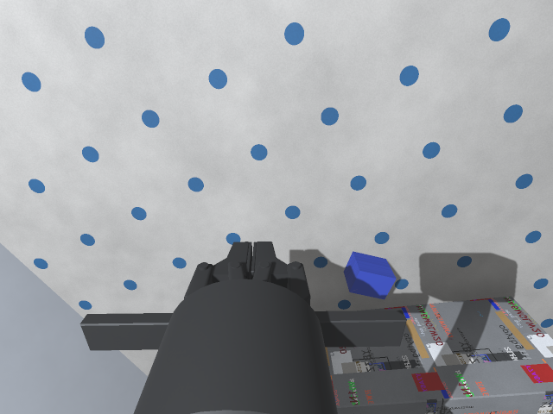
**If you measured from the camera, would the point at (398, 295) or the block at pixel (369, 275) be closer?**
The block at pixel (369, 275).

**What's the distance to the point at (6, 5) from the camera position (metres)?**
0.171 m.

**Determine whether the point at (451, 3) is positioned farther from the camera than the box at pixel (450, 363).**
Nope.

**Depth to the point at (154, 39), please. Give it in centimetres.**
17.7 cm.

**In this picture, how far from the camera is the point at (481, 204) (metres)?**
0.223 m.

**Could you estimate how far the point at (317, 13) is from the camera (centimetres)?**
17.0 cm.

